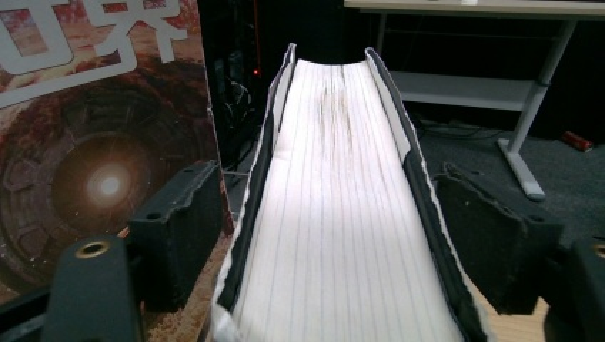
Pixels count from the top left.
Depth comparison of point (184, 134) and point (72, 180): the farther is point (184, 134).
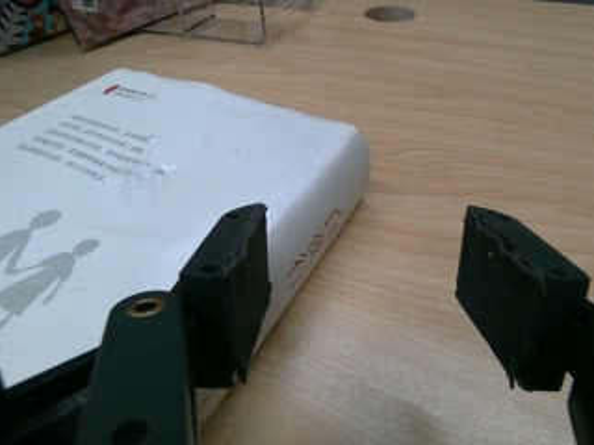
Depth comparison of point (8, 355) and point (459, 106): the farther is point (459, 106).
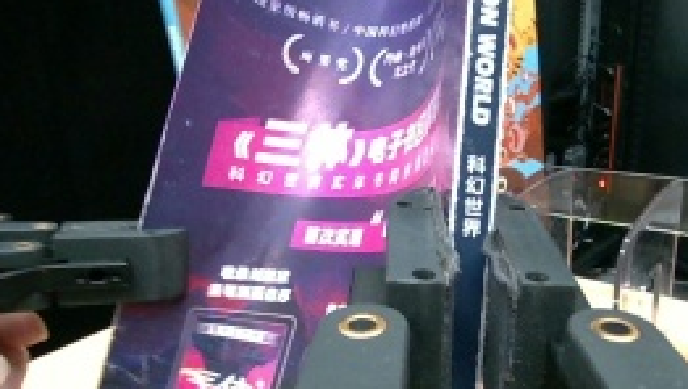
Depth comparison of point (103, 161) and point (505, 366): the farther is point (103, 161).
